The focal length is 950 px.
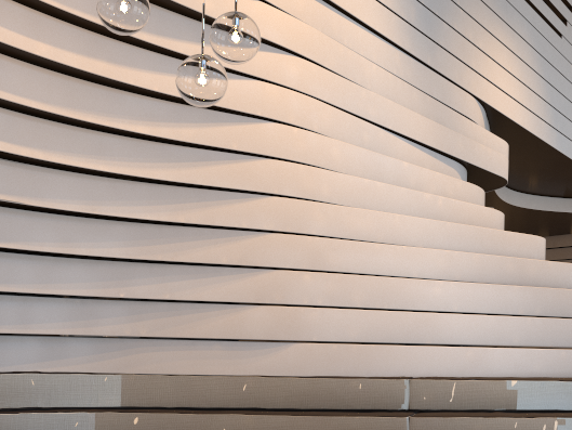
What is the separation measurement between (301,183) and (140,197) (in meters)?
0.85

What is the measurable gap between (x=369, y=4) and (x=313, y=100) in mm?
901

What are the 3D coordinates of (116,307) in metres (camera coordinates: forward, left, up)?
(4.57, 0.80, -0.44)

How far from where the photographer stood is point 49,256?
456 cm

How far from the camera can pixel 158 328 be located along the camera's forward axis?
4.61 metres

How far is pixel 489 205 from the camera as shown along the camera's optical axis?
442 inches

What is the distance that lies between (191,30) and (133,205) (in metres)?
0.82

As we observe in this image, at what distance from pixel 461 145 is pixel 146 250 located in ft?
9.24

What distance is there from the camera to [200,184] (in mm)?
4575

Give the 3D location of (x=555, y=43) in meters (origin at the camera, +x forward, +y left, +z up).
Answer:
(8.75, -2.45, 1.54)

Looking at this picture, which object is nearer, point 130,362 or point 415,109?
point 130,362

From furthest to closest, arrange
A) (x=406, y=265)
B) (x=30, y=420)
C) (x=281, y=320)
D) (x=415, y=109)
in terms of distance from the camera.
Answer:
(x=415, y=109) → (x=406, y=265) → (x=281, y=320) → (x=30, y=420)

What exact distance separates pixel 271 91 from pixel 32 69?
4.07 feet

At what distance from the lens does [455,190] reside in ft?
20.2

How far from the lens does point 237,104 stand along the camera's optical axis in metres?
4.64

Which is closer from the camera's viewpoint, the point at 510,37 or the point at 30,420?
the point at 30,420

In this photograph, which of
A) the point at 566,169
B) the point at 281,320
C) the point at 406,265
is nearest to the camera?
the point at 281,320

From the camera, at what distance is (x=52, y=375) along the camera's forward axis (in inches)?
176

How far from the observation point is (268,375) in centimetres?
471

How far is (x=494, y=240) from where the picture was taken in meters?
5.78

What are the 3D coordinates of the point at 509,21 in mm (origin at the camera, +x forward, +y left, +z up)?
(7683, -1775, 1522)

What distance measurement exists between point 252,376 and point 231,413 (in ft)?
0.72

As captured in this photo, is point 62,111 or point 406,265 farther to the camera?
point 406,265
